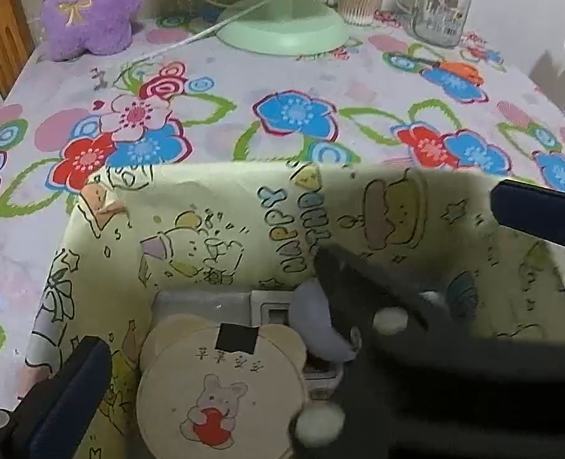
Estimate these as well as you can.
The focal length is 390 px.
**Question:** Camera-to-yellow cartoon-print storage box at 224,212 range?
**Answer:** Around 16.0 cm.

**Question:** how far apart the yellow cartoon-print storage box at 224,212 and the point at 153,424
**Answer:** Around 9.6 cm.

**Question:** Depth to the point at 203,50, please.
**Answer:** Around 41.5 cm.

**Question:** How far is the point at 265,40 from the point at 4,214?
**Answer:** Around 33.3 cm.

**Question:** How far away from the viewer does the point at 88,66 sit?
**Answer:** Around 39.1 cm.

